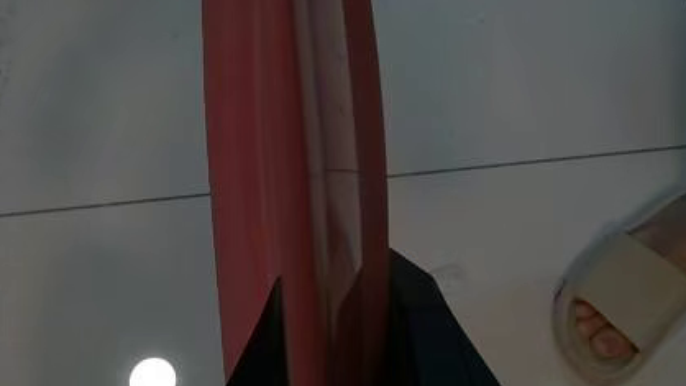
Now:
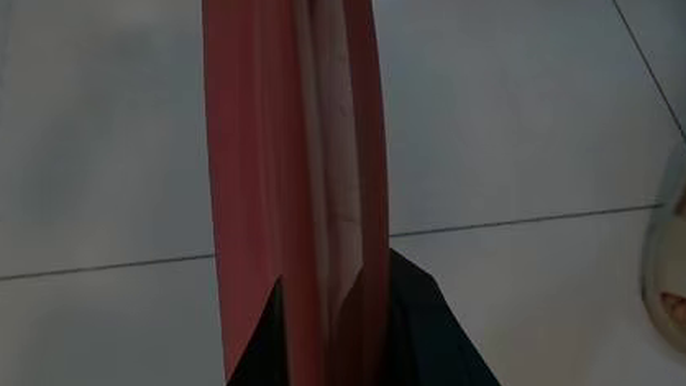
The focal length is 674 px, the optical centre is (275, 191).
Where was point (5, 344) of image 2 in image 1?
[22, 278]
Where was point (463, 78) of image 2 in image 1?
[492, 10]
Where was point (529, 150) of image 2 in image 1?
[558, 86]
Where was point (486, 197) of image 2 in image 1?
[512, 136]
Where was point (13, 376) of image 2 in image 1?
[31, 311]
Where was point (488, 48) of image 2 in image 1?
out of view
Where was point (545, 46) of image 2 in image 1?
out of view
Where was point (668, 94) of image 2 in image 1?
out of view
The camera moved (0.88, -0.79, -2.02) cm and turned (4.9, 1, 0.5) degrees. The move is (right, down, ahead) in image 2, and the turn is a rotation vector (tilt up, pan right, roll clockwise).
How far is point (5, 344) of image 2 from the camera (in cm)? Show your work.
In image 1: (22, 278)
Lens distortion: small
Corrected for the turn = (22, 278) rotated by (-4.9, -1, -0.5) degrees = (6, 341)
Parallax in y = 341 - 344 = -3 px, too small to triangulate
Depth by eye ≈ 77.7 cm
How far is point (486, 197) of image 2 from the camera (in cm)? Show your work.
In image 1: (512, 136)
Lens distortion: small
Corrected for the turn = (512, 136) rotated by (-4.9, -1, -0.5) degrees = (498, 192)
Parallax in x = 498 - 486 = 12 px
Pixels from centre = 498 - 275 = 223 px
Depth = (focal length · move right - pixels from centre · move ahead) / parallax = (674 · 0.88 - 223 · (-2.02)) / 12 = (593.12 - (-450.46)) / 12 = 1043.58 / 12 = 87.0 cm
